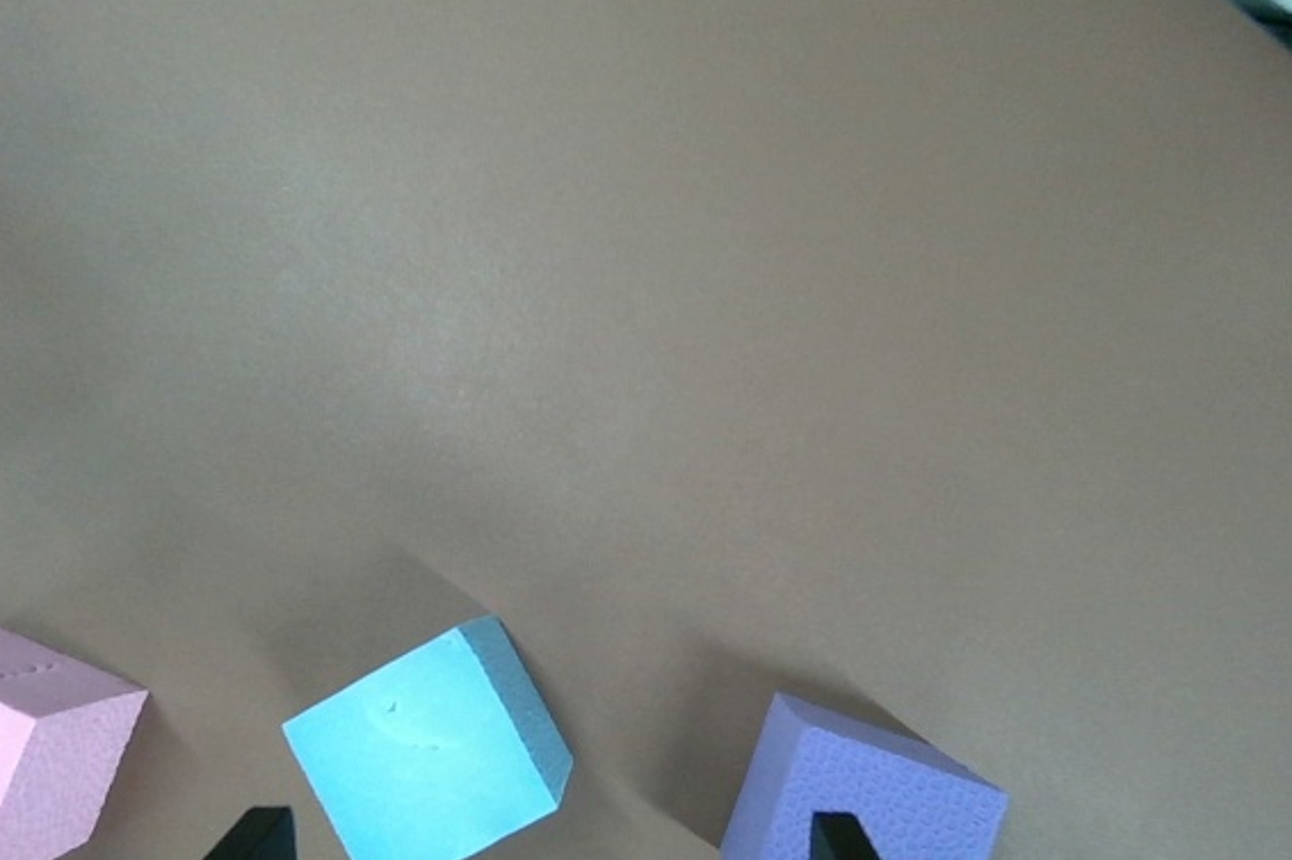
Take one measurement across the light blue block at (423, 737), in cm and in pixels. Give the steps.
Physical size: about 5.9 cm
Edges: (386, 667), (483, 848)
Apparent size = sqrt((483 - 386)^2 + (848 - 667)^2) = 205 px
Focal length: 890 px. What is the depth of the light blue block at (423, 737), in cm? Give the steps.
Depth = focal length * physical size / apparent size = 890 * 5.9 / 205 = 25.6 cm
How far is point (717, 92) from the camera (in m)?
0.314
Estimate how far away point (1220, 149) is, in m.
0.306
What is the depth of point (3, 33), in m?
0.326
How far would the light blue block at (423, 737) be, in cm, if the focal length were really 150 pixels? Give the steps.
Depth = focal length * physical size / apparent size = 150 * 5.9 / 205 = 4.3 cm
